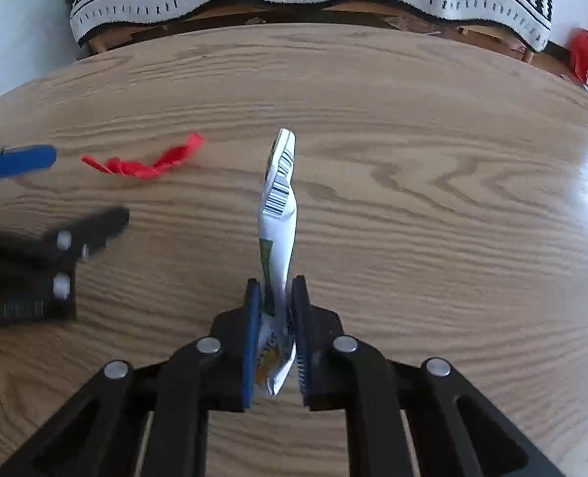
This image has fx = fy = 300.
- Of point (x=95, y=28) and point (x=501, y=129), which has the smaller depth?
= point (x=501, y=129)
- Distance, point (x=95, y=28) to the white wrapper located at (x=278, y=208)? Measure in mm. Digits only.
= 1103
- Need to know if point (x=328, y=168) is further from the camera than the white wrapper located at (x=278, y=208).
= yes
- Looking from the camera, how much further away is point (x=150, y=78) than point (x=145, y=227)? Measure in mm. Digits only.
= 73
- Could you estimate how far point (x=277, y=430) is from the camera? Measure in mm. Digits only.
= 106
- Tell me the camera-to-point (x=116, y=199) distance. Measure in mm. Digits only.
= 162
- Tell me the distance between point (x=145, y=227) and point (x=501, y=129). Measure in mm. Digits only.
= 255
